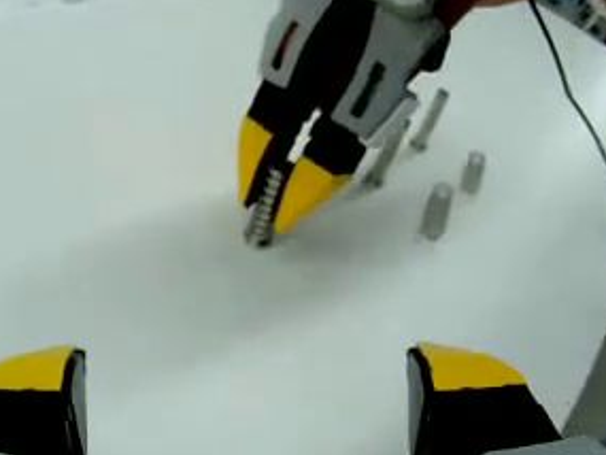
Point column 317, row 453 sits 0.19 metres from the camera.
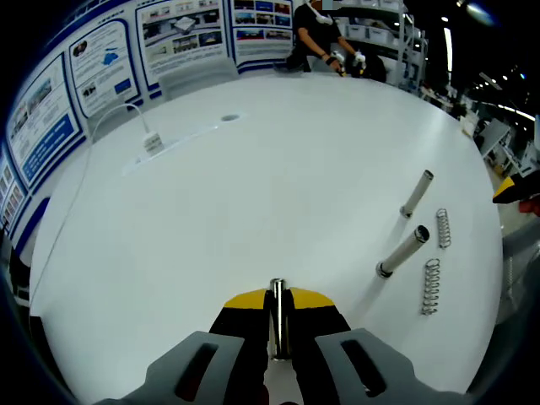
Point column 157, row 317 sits 0.10 metres from the camera.
